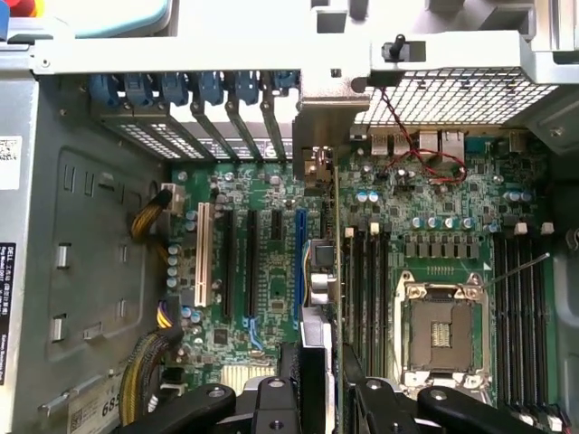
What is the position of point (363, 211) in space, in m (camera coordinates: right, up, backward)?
(0.064, 0.009, -0.304)

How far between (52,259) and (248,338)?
0.548 ft

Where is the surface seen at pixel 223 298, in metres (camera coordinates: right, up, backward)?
(-0.056, -0.066, -0.302)

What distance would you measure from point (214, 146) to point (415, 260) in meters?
0.188

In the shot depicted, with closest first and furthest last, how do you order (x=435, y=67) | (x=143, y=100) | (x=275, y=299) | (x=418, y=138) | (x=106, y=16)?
(x=435, y=67) < (x=143, y=100) < (x=418, y=138) < (x=275, y=299) < (x=106, y=16)

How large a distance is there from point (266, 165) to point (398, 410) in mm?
248

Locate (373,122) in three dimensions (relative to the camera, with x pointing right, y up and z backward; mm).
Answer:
(64, 75, -269)

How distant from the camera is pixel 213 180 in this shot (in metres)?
0.315

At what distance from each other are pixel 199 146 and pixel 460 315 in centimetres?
24.9

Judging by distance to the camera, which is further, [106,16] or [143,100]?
[106,16]

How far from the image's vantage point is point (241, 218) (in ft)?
1.018

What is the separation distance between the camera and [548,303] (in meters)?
0.287

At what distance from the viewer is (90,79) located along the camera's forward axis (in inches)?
7.59

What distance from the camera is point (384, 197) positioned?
0.304 metres

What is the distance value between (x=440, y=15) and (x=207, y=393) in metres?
0.371

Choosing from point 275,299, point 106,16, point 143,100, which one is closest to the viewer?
point 143,100

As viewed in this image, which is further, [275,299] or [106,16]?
[106,16]

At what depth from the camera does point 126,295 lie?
25.7cm

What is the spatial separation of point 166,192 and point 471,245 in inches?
9.68

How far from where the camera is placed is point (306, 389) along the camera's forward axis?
123 millimetres

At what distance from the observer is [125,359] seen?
0.258m

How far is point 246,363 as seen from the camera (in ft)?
0.975

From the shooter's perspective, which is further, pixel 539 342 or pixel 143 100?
pixel 539 342
